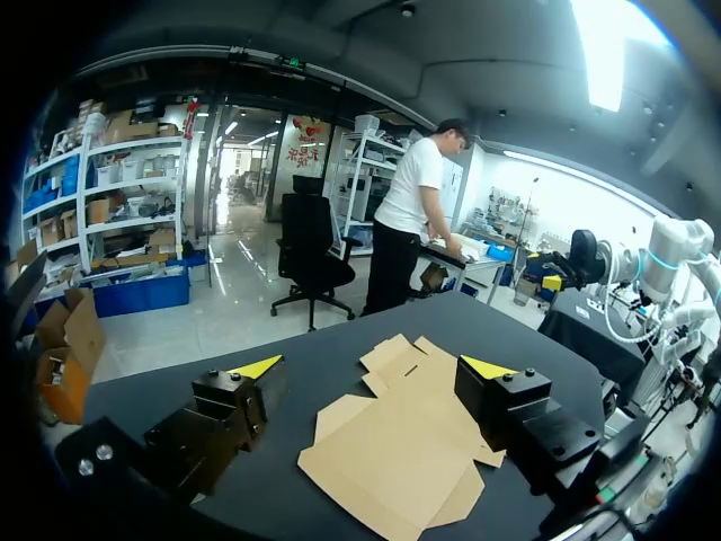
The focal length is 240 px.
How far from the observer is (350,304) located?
216.8 cm

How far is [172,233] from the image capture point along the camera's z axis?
1628mm

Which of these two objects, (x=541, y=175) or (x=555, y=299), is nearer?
(x=555, y=299)

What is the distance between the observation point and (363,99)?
9.210 ft

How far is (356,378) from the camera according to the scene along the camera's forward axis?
40.7cm

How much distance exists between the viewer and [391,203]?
1258mm

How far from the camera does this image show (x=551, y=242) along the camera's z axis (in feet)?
11.484

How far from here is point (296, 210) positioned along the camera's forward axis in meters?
1.778

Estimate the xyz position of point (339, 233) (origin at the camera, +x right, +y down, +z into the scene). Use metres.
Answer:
(-0.407, -0.588, 3.089)

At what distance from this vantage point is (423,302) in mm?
758

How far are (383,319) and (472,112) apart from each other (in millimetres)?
4820

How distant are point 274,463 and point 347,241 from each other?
176.0 cm

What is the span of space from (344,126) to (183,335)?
3281 mm

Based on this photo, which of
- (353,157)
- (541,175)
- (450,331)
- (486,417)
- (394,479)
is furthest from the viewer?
(541,175)

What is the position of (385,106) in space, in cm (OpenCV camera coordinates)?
(23.2, -260.5, 291.4)

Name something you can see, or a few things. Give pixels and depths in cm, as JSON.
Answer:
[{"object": "box", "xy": [394, 452], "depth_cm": 27.1}]

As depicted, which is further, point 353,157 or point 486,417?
point 353,157

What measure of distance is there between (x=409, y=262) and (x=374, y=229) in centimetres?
27.5
